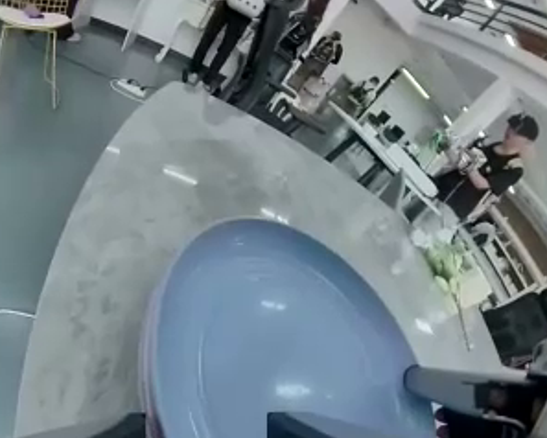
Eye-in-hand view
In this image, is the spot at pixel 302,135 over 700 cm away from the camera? No
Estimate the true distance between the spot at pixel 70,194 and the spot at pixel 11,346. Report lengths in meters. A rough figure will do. 0.71 m
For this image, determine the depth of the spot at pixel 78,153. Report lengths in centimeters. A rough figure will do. 120 cm
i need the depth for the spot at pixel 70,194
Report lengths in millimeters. 1023 mm
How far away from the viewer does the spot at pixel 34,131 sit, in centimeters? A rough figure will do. 111 cm
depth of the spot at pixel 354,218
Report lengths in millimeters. 535 mm
